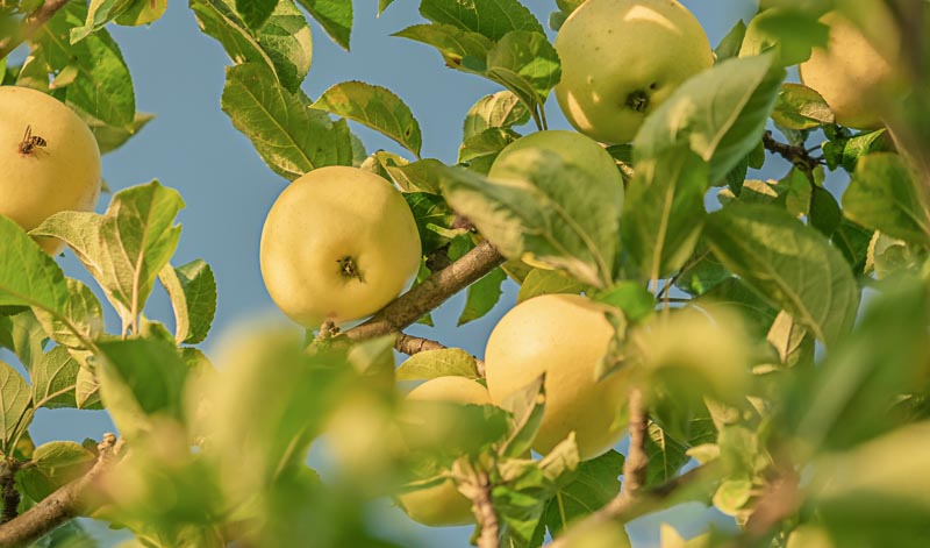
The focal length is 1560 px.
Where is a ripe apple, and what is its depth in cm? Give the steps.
Location: (565, 369)
Opposite edges: (521, 303), (607, 449)
Size in the image = √((607 − 521)² + (449 − 303)²) = 169 px
Actual size ≈ 7.4 cm
Distance = focal length × actual size / size in the image = 1560 × 7.4 / 169 = 68.3 cm
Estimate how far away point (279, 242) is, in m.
0.783
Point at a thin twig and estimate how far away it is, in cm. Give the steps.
Location: (430, 293)
Opposite edges: (352, 339), (496, 251)
Size in the image = √((496 − 352)² + (339 − 251)²) = 169 px
Actual size ≈ 8.4 cm
Distance = focal length × actual size / size in the image = 1560 × 8.4 / 169 = 77.5 cm
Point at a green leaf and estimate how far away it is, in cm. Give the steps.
Location: (543, 212)
Opposite edges: (443, 172), (615, 242)
Size in the image = √((615 − 443)² + (242 − 172)²) = 186 px
Actual size ≈ 6.6 cm
Distance = focal length × actual size / size in the image = 1560 × 6.6 / 186 = 55.4 cm
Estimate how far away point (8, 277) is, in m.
0.648
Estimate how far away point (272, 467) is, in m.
0.400
